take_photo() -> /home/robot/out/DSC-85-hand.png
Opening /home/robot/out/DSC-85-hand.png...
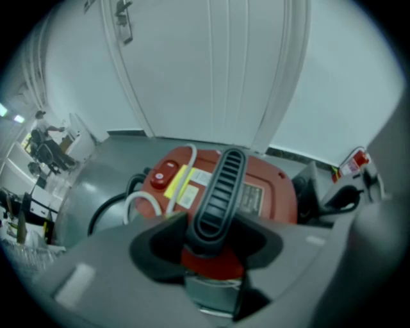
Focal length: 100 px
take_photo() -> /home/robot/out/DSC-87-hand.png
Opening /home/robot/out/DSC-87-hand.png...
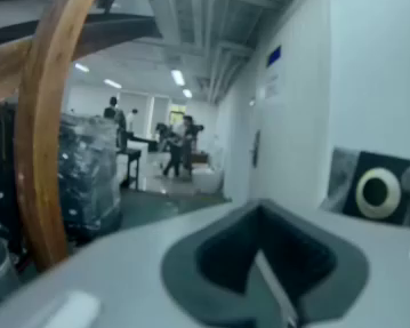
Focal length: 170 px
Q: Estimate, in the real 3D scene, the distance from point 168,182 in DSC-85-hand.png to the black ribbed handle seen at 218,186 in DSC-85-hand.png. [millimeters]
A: 86 mm
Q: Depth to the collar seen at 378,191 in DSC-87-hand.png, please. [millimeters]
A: 156 mm
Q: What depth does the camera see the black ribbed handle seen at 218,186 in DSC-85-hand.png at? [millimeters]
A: 90 mm
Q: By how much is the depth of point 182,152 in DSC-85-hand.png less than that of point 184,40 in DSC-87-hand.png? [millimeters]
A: 2075 mm
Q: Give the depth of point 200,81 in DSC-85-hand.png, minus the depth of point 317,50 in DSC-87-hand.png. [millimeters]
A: -168 mm
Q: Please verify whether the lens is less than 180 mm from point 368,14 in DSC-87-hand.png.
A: No
